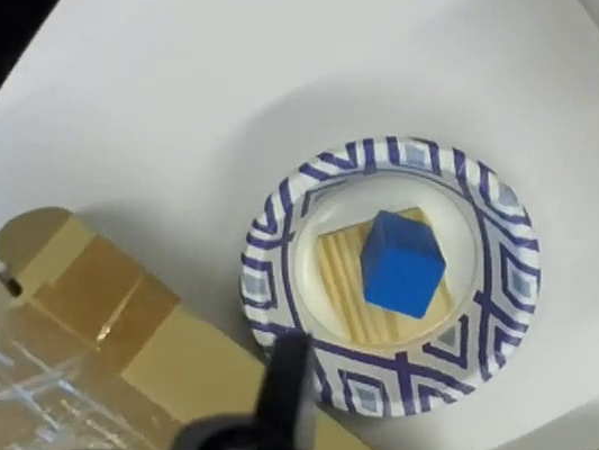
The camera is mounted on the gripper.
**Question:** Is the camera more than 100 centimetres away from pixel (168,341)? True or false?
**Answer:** false

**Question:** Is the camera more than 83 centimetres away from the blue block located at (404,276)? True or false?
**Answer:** false

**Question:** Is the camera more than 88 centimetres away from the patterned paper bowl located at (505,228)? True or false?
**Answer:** false

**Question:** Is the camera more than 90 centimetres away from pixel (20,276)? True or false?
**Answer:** false

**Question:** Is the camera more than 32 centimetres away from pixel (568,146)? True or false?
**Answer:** true

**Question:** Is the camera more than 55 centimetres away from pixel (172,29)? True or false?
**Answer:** false

